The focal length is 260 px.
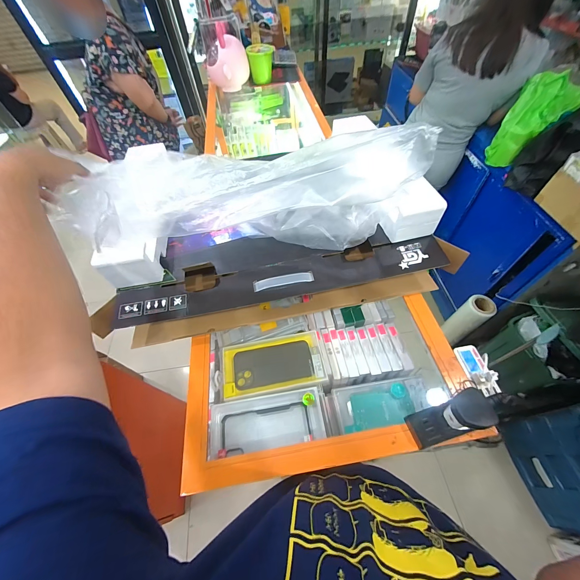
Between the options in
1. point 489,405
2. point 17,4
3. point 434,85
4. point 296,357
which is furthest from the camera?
point 17,4

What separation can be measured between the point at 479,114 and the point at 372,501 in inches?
59.36

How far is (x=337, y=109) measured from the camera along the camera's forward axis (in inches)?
93.94

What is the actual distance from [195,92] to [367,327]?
2.333 metres

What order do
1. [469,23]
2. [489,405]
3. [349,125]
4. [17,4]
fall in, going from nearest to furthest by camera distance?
[489,405] < [349,125] < [469,23] < [17,4]

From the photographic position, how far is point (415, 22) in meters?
1.905

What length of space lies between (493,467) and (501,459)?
71 mm

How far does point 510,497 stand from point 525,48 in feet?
6.172

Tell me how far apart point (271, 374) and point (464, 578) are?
33.5 centimetres

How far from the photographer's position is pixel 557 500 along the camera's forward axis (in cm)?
109.2

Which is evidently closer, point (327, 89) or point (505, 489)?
point (505, 489)

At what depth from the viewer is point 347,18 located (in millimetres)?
2013

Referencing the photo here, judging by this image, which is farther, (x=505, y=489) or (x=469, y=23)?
(x=505, y=489)

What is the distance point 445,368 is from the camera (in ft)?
1.431

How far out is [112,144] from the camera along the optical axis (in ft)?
5.082

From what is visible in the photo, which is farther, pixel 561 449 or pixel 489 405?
pixel 561 449

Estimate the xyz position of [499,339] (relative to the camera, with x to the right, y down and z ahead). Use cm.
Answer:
(100.9, 23.9, 125.5)

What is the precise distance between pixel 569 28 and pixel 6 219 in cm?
214.9

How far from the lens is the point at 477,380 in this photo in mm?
414

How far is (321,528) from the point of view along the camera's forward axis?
0.254 m

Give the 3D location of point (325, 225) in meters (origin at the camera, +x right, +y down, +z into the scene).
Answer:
(0.065, -0.117, 0.475)

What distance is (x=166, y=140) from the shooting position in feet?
5.255

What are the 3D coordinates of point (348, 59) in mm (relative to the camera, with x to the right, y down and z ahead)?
(471, -1858, 2101)
